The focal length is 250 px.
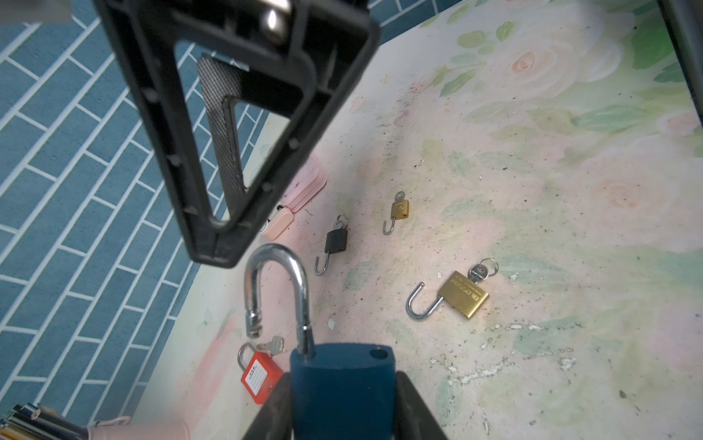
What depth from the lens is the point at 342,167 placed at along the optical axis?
0.421 meters

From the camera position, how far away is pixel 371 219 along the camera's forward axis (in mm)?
335

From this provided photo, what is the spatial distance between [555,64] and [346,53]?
35.5 centimetres

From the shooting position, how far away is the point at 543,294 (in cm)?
20.0

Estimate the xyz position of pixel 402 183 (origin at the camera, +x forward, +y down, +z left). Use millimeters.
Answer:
(331, -71, -82)

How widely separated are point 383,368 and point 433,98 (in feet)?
1.278

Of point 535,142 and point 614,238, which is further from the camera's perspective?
point 535,142

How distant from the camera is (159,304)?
1.727 ft

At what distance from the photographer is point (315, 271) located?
35.0 centimetres

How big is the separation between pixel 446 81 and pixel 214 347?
1.757 ft

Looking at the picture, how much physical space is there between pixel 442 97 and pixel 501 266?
0.252 meters

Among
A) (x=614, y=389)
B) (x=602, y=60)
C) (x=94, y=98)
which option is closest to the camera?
(x=614, y=389)

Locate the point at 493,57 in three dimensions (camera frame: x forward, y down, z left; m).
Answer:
(0.336, -0.233, -0.206)

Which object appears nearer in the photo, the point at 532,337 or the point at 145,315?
the point at 532,337

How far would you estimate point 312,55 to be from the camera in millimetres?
62

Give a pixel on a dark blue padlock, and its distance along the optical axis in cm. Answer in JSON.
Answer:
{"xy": [342, 396], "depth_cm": 8.3}

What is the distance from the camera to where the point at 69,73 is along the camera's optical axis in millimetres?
427

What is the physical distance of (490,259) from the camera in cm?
22.8
